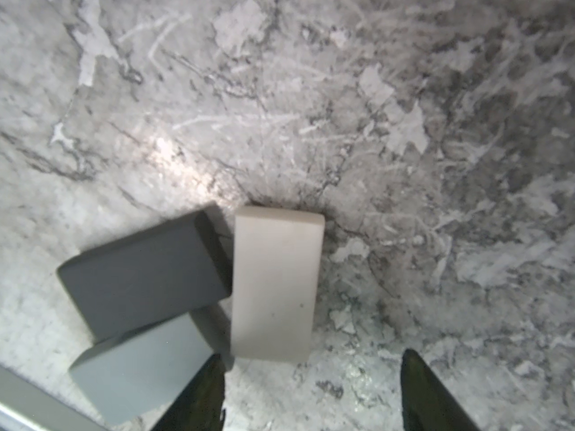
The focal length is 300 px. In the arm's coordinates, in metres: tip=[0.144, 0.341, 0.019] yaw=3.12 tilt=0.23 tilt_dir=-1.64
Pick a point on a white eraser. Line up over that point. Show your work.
White eraser: pixel (278, 237)
Where the gripper would land: (316, 349)
Gap right in the image ~ -0.011 m
Gap up in the image ~ 0.043 m
Image right, in the arm's axes = (cos(yaw), sin(yaw)) = (cos(3.12), sin(3.12)) = (-1.000, 0.022)
Image up, in the arm's axes = (-sin(yaw), cos(yaw)) = (-0.022, -1.000)
Move = gap right * image right + gap up * image up = -0.011 * (-1.000, 0.022) + 0.043 * (-0.022, -1.000) = (0.010, -0.043) m
Goal = tip + move = (0.144, 0.341) + (0.010, -0.043) = (0.154, 0.298) m
Length of the move = sqrt(0.010**2 + (-0.043)**2) = 0.044 m
Lined up to begin with (within 0.02 m)? 0.044 >= 0.02, so no
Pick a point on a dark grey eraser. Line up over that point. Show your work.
Dark grey eraser: pixel (163, 272)
Where the gripper would land: (316, 349)
Gap right in the image ~ -0.045 m
Gap up in the image ~ 0.032 m
Image right, in the arm's axes = (cos(yaw), sin(yaw)) = (cos(3.12), sin(3.12)) = (-1.000, 0.022)
Image up, in the arm's axes = (-sin(yaw), cos(yaw)) = (-0.022, -1.000)
Move = gap right * image right + gap up * image up = -0.045 * (-1.000, 0.022) + 0.032 * (-0.022, -1.000) = (0.044, -0.033) m
Goal = tip + move = (0.144, 0.341) + (0.044, -0.033) = (0.188, 0.308) m
Length of the move = sqrt(0.044**2 + (-0.033)**2) = 0.055 m
Lined up to begin with (within 0.02 m)? 0.055 >= 0.02, so no
